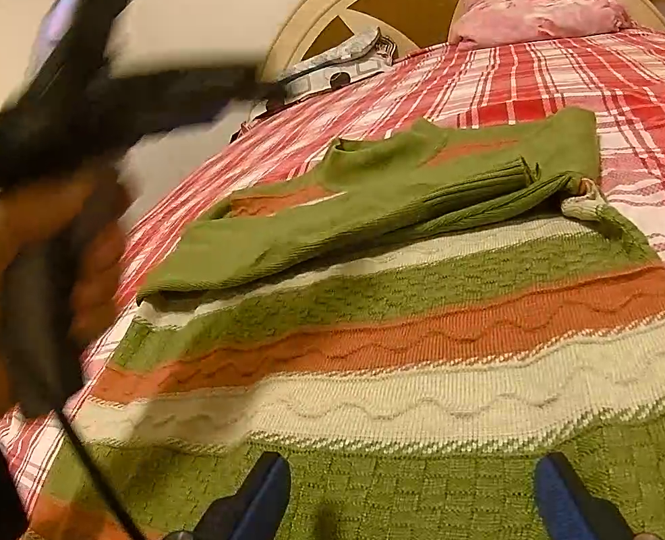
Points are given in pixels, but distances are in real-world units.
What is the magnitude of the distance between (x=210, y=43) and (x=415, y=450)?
2.28 m

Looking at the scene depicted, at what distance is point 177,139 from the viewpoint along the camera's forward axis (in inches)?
87.29

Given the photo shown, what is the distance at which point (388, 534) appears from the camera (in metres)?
0.10

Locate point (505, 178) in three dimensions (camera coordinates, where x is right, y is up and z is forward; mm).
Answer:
(96, 55, 220)

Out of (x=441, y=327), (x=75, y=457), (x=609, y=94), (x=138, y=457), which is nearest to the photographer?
(x=441, y=327)

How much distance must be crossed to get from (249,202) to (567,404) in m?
0.42

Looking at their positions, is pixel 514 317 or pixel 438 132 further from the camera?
pixel 438 132

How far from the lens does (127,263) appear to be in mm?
659

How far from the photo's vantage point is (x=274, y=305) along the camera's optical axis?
0.26m

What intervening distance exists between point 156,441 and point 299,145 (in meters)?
0.65

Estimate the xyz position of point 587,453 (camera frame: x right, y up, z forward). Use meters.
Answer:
(0.070, -0.049, 0.091)

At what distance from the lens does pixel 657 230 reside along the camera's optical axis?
17.0cm

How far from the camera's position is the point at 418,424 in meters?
0.13

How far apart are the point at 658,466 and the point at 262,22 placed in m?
2.14

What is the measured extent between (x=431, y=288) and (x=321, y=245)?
95 millimetres

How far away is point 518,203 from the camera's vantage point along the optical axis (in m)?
0.22

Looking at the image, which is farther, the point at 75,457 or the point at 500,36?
the point at 500,36

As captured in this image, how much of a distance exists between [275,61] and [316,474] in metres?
2.00

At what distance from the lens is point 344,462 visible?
0.429 ft

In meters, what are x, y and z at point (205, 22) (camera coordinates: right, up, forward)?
(-0.709, 1.306, 1.816)

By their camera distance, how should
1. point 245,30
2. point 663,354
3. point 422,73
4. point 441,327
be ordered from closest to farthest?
1. point 663,354
2. point 441,327
3. point 422,73
4. point 245,30

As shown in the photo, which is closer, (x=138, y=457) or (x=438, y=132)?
(x=138, y=457)

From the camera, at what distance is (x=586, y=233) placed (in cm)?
17.9
